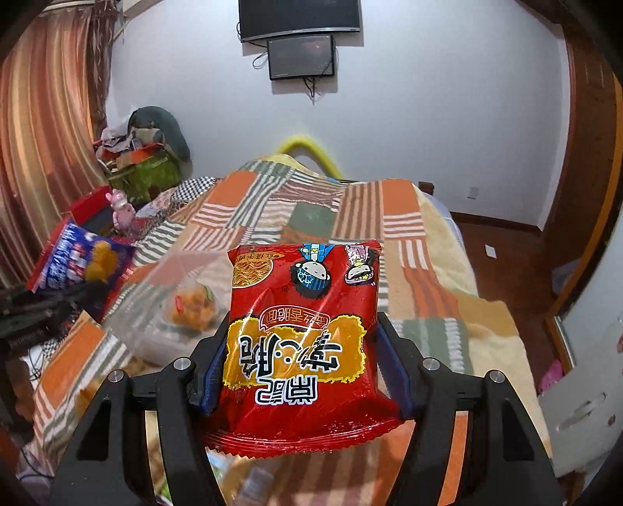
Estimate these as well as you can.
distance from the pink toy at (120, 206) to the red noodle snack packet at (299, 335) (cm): 119
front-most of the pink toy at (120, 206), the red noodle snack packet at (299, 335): red noodle snack packet
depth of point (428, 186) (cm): 88
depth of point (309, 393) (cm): 7
